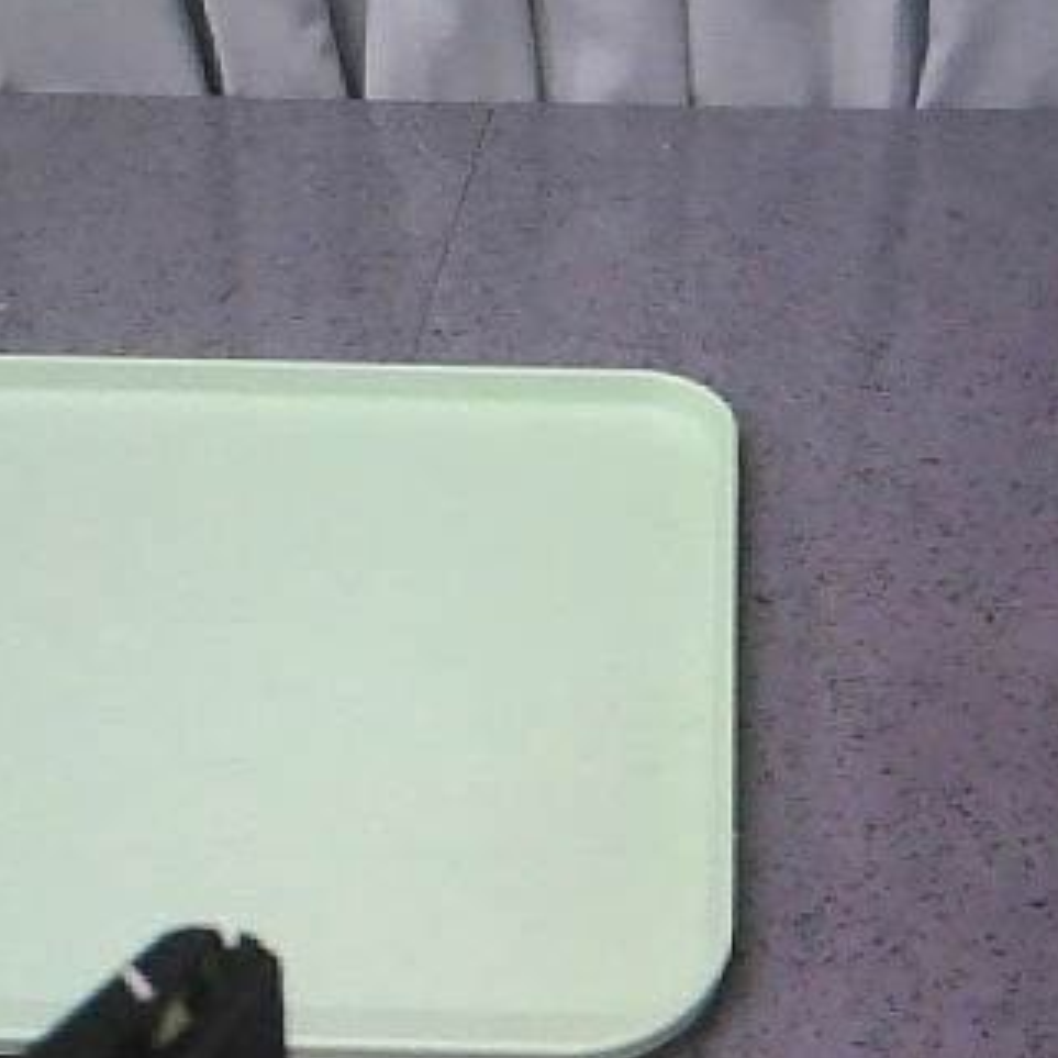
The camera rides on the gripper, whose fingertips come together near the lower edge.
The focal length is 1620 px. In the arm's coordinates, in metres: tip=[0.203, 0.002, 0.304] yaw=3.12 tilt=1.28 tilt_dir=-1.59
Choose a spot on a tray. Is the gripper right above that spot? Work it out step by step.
Tray: pixel (31, 664)
Spot straight below the gripper: below the picture
Offset right in the picture ≈ -0.179 m
Offset up in the picture ≈ 0.258 m
Picture right, in the arm's axes = (cos(yaw), sin(yaw)) = (cos(3.12), sin(3.12)) = (-1.000, 0.022)
Picture up, in the arm's axes = (-sin(yaw), cos(yaw)) = (-0.022, -1.000)
Move = offset right * picture right + offset up * picture up = -0.179 * (-1.000, 0.022) + 0.258 * (-0.022, -1.000) = (0.173, -0.262) m
New position = tip + move = (0.203, 0.002) + (0.173, -0.262) = (0.376, -0.260) m
Distance to move = sqrt(0.173^2 + (-0.262)^2) = 0.314 m
Lined up (within 0.02 m)? 0.314 >= 0.02, so no
